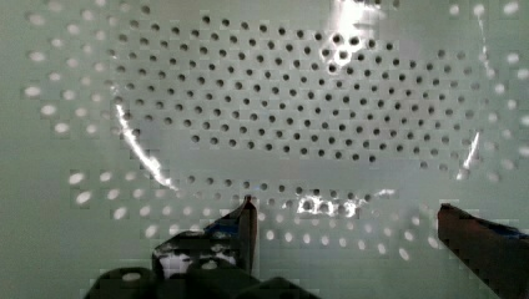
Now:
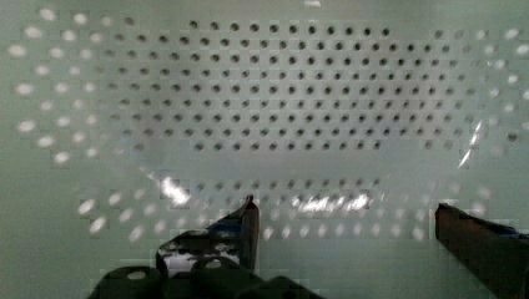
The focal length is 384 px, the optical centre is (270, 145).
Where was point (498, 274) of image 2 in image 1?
on the gripper
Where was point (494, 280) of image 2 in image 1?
on the gripper
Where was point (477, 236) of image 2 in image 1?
on the gripper
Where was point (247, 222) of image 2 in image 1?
on the gripper
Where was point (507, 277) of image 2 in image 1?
on the gripper
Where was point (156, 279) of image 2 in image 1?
on the gripper
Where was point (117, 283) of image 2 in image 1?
on the gripper
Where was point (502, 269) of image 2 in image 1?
on the gripper
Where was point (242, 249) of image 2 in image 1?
on the gripper
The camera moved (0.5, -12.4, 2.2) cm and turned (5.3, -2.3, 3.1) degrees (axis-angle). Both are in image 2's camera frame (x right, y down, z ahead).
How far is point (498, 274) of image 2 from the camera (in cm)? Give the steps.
Match in image 1: it moves with the camera, so can't triangulate
Depth ~ 12.7 cm
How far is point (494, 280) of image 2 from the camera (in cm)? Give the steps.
Match in image 1: it moves with the camera, so can't triangulate
Depth ~ 12.9 cm
